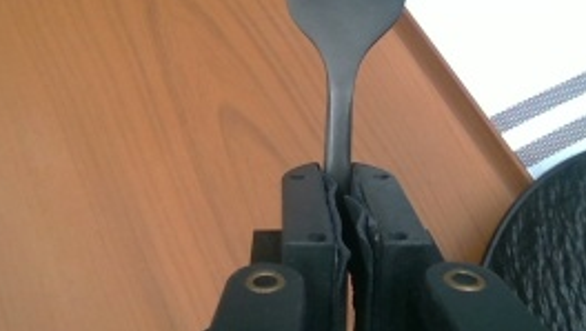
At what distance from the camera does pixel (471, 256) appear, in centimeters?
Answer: 23.4 centimeters.
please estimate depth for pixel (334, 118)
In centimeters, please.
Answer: 10.7 centimeters.
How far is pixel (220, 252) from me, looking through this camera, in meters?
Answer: 0.233 meters.
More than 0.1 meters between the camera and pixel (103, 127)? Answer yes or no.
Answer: Yes.
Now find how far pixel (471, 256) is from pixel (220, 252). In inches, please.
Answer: 4.8 inches.
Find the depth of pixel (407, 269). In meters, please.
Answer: 0.078 meters.
